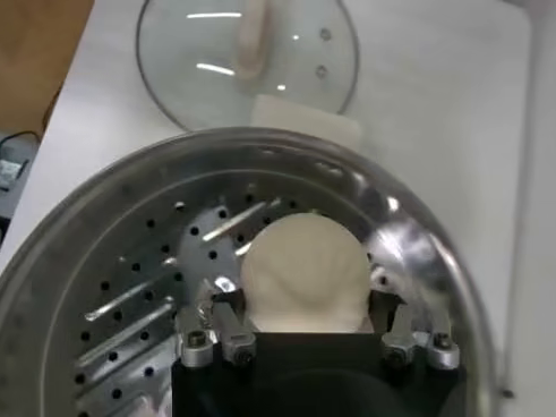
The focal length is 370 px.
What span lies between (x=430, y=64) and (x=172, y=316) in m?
0.466

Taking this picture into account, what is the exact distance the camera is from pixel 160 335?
0.885 feet

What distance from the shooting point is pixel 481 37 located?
526mm

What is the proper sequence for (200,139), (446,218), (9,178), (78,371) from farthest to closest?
(9,178) > (446,218) > (78,371) > (200,139)

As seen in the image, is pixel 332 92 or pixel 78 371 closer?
pixel 78 371

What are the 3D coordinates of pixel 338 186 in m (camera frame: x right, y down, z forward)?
(0.046, -0.017, 0.283)

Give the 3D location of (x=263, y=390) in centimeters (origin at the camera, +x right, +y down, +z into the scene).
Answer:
(-0.5, 6.4, 13.0)

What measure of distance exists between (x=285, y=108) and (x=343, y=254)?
113 mm

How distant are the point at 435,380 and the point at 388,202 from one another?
132 mm

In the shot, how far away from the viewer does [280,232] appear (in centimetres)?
23.7

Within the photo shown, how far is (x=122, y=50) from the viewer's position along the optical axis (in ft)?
1.529

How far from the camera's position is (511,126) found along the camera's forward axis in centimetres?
50.6

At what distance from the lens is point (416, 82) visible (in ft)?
1.640

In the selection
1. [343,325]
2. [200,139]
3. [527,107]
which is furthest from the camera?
[527,107]

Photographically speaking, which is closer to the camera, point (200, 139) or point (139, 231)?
point (200, 139)

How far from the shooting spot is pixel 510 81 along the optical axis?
1.704ft

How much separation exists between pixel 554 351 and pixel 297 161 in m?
0.365

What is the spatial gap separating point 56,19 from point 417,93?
121.5 centimetres

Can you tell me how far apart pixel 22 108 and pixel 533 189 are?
131.2cm

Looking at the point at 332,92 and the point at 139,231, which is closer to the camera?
the point at 139,231

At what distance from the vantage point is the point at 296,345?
15.5 centimetres

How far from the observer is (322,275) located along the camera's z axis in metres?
0.217

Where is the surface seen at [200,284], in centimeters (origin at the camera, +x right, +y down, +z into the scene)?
(-5.7, 5.7, 27.9)
